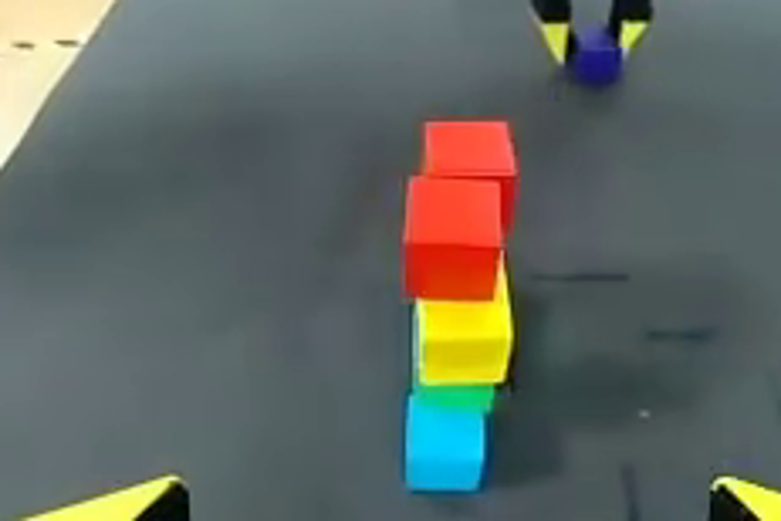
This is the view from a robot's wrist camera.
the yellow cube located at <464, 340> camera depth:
9 in
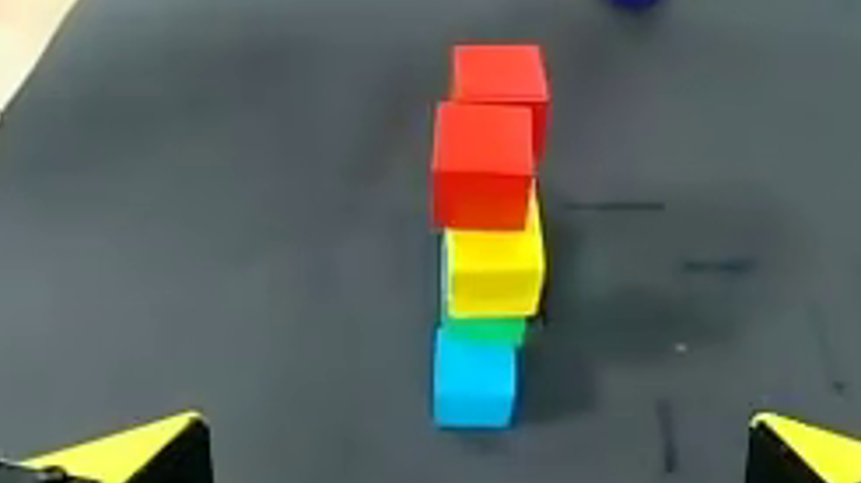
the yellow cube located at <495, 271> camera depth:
9 in
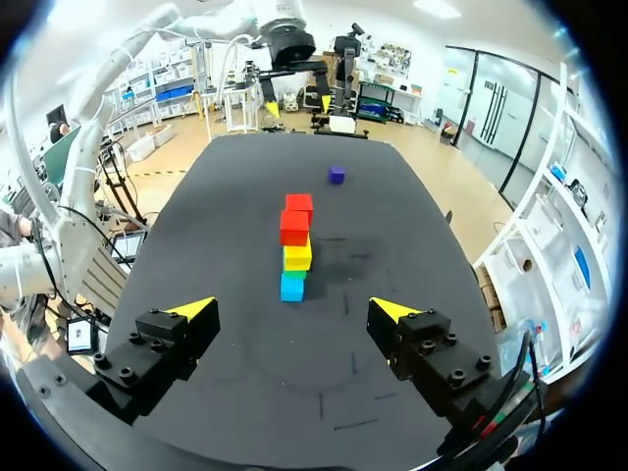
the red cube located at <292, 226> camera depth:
9 in
